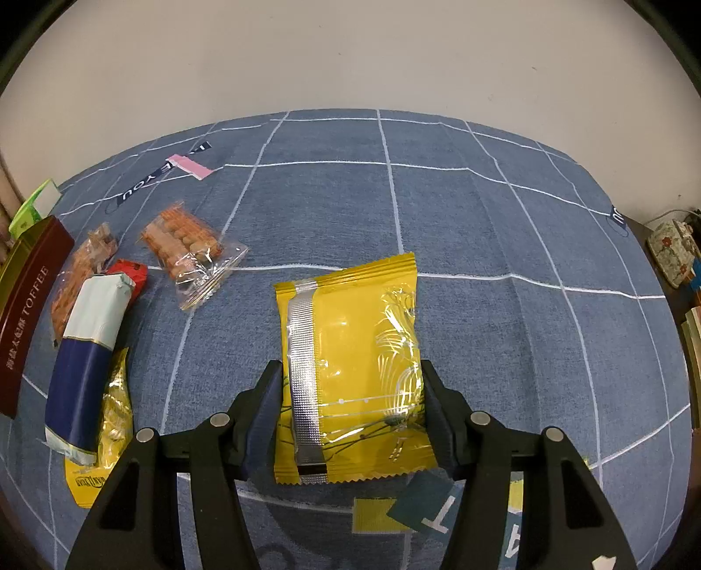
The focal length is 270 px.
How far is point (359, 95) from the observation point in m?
0.294

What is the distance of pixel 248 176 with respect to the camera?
21.8 cm

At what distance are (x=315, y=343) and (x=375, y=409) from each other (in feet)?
0.117

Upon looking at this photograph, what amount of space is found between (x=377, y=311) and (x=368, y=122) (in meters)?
0.279

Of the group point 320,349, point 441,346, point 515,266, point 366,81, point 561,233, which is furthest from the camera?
point 366,81

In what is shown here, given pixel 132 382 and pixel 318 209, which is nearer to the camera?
pixel 132 382

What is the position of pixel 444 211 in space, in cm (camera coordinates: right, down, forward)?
(7.2, -6.6, 18.8)

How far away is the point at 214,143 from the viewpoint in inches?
10.61

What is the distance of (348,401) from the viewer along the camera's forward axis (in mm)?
99

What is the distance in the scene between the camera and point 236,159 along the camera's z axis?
238mm

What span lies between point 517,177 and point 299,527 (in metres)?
0.335

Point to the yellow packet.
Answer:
(351, 373)

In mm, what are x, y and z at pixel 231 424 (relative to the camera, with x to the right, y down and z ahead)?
(-37, 39, 73)

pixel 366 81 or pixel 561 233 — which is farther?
pixel 366 81

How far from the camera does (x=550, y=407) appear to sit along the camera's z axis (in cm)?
10.9

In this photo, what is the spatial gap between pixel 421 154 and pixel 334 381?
0.233 metres

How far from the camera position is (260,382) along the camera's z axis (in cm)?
9.5

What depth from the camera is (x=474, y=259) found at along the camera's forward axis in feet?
0.535
